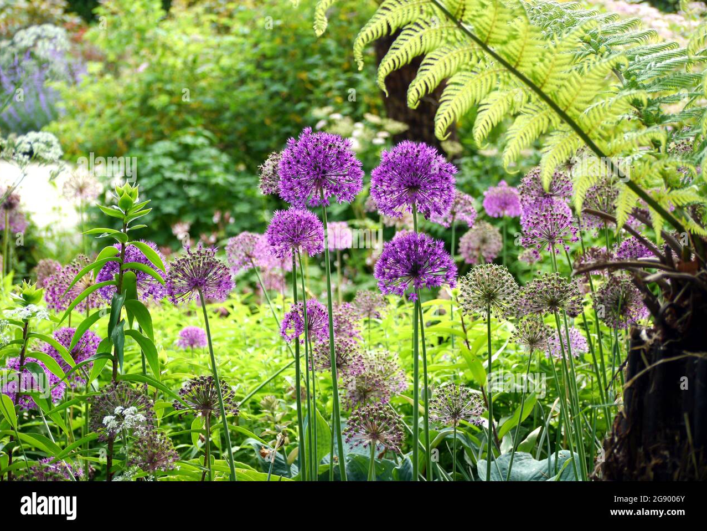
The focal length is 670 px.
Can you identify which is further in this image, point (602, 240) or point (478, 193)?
point (478, 193)

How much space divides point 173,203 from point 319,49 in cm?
320

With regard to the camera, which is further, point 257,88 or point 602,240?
point 257,88

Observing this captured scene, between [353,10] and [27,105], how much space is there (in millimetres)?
5703

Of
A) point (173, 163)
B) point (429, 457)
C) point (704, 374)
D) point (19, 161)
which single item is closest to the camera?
point (704, 374)

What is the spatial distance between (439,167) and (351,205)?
525cm

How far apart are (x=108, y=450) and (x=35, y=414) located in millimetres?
1426

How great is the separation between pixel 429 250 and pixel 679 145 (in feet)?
3.10

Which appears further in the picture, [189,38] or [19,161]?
[189,38]

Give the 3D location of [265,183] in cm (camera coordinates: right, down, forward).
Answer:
(-24, -22, 181)

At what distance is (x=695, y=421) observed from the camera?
1.23 meters

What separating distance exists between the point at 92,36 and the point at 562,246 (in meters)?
8.48

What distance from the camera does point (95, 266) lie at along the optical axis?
5.01 feet

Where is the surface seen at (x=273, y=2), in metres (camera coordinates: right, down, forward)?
(-1.11, -3.62, 9.25)

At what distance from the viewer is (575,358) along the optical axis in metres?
2.64

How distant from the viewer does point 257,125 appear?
8491 millimetres

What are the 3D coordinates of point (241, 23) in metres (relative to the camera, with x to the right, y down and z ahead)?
(-1.60, -3.46, 9.60)

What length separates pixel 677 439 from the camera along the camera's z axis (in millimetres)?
1250

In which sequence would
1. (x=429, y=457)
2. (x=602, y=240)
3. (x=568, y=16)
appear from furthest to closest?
1. (x=602, y=240)
2. (x=568, y=16)
3. (x=429, y=457)

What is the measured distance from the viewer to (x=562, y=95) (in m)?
1.36

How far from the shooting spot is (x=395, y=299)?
365 cm

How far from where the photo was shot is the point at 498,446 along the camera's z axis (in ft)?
6.99

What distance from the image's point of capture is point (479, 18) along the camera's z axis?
53.7 inches
